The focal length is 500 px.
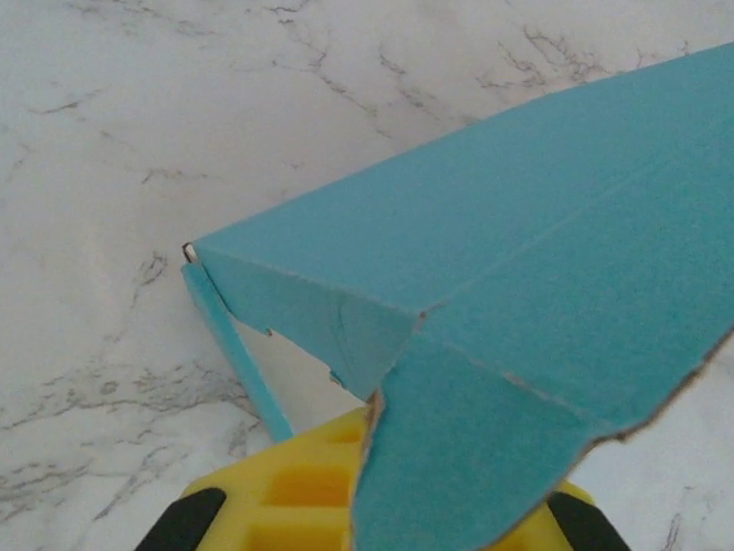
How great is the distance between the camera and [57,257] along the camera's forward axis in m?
0.178

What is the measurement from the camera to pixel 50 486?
0.160 m

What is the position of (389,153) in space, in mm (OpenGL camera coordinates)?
(11, 57, -237)

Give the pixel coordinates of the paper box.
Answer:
(549,271)

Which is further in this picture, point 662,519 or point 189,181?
point 662,519

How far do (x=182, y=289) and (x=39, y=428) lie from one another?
0.063 m

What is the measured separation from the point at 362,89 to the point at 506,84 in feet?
0.288

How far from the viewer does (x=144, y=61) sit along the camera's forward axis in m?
0.209

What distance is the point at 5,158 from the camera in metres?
0.182

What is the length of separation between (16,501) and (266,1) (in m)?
0.223

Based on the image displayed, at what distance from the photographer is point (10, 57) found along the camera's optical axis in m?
0.192

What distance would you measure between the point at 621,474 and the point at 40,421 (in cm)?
24.3

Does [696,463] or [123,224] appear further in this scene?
[696,463]

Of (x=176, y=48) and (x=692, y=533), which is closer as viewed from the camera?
(x=176, y=48)

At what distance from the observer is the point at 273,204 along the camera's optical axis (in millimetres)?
211

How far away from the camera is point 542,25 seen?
300 millimetres

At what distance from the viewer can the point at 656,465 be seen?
242 millimetres

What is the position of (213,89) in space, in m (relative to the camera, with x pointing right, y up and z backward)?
(-0.065, 0.079, -0.216)
